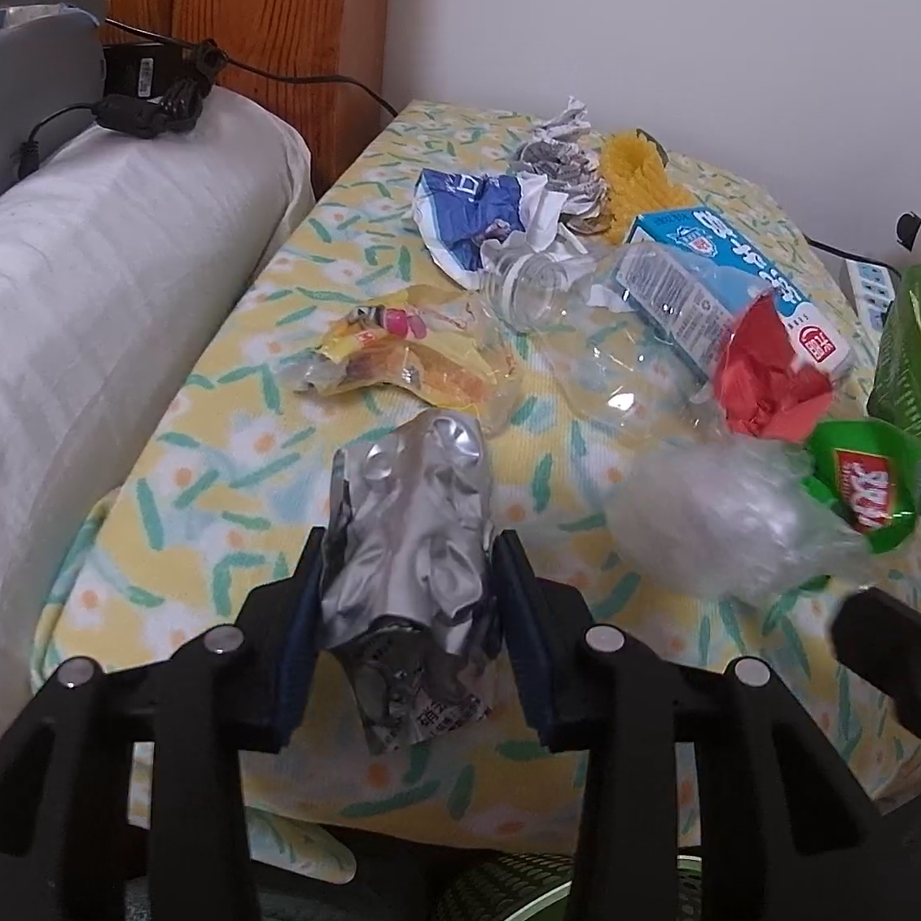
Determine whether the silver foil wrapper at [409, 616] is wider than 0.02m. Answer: yes
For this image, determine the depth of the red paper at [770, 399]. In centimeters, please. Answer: Its depth is about 12.4cm.
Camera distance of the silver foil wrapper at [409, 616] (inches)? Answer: Estimated at 3.2in.
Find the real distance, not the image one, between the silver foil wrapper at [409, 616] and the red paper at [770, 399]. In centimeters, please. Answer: About 12.4cm.
